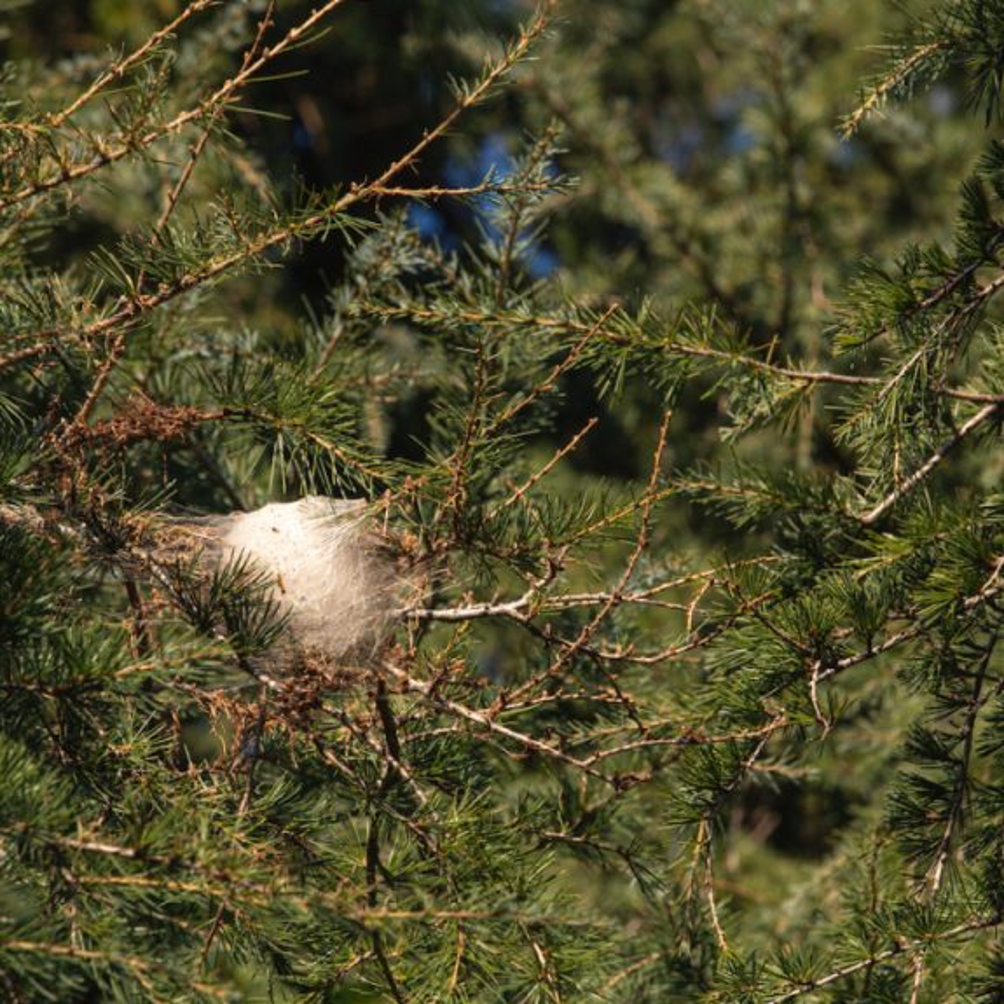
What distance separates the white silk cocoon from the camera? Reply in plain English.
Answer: The white silk cocoon sits about 4.7 feet away.
